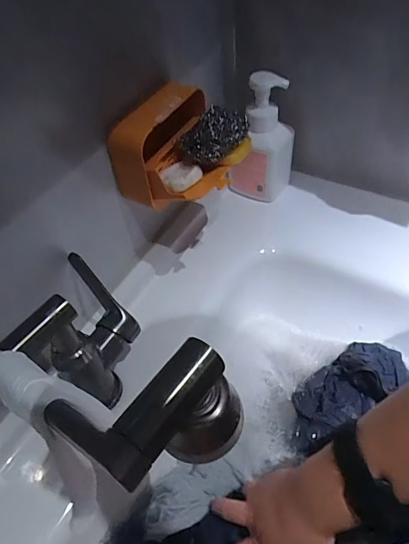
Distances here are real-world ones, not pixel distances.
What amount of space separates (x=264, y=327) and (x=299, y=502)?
0.859ft

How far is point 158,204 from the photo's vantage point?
450 mm

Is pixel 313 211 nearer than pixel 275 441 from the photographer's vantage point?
No

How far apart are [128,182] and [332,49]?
1.056ft

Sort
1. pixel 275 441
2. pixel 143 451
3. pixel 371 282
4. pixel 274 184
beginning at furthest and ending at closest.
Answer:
pixel 274 184, pixel 371 282, pixel 275 441, pixel 143 451

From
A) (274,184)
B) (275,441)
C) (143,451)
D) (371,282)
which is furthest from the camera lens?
(274,184)

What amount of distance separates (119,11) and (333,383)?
489mm

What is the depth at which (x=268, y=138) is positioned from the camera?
55.8 centimetres

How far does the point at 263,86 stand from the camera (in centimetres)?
52.5

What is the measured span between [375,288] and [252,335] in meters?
0.173

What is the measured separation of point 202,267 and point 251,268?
69 mm

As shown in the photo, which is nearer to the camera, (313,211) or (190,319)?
(190,319)

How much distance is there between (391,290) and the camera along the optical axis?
52.1 cm

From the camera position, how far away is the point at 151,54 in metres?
0.467

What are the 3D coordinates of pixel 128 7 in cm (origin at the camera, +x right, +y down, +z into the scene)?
(-8.0, -28.1, 43.2)

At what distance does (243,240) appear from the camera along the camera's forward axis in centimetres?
60.2

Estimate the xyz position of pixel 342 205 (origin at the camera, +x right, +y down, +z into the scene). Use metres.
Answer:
(0.208, -0.101, 0.615)

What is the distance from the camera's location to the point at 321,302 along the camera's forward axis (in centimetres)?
55.6

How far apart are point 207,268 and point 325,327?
18.2cm

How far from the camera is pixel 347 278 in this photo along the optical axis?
0.535 metres

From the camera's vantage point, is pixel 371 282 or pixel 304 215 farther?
pixel 304 215

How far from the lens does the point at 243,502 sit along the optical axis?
1.354 ft

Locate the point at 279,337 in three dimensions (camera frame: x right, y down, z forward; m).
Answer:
(0.105, 0.092, 0.569)
